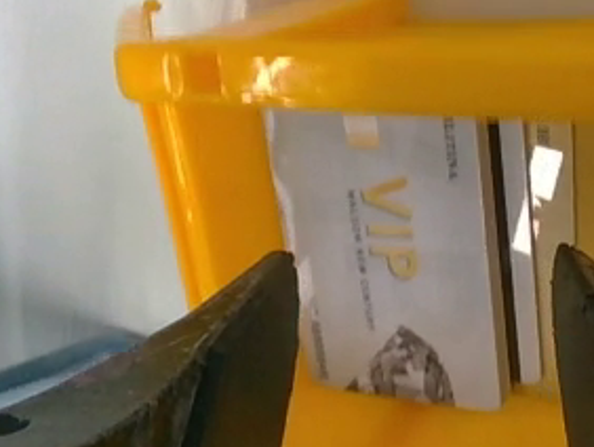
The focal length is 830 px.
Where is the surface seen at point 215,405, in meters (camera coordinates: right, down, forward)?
(-0.009, 0.020, 0.097)

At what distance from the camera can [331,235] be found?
0.673 feet

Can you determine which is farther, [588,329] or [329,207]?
[329,207]

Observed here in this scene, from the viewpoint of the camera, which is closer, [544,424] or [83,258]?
[544,424]

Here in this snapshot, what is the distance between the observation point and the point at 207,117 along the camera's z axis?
17.5 centimetres

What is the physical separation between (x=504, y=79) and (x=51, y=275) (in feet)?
0.714

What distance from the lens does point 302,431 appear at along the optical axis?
0.705 ft

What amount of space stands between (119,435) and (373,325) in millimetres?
141

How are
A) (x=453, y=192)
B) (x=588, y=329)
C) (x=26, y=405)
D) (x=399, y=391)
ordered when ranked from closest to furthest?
1. (x=26, y=405)
2. (x=588, y=329)
3. (x=453, y=192)
4. (x=399, y=391)

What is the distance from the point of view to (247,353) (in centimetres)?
11.2

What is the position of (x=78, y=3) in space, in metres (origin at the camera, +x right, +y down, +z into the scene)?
(-0.060, -0.062, 0.242)

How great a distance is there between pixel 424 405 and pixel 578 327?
101 millimetres

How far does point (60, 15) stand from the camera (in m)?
0.247

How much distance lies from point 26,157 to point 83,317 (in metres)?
0.058

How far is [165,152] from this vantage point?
0.172 m

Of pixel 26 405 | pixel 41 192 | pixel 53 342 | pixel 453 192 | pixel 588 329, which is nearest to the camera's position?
pixel 26 405

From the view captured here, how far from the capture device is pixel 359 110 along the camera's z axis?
12.6 centimetres

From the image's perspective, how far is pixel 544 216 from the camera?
0.182 meters

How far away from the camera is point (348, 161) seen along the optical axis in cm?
19.3

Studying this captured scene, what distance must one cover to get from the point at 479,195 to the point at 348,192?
1.26 inches

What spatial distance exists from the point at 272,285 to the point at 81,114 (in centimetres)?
14.9

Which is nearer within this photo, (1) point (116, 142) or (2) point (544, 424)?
(2) point (544, 424)

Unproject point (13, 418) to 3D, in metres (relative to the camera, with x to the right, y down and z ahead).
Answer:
(-0.026, 0.018, 0.084)
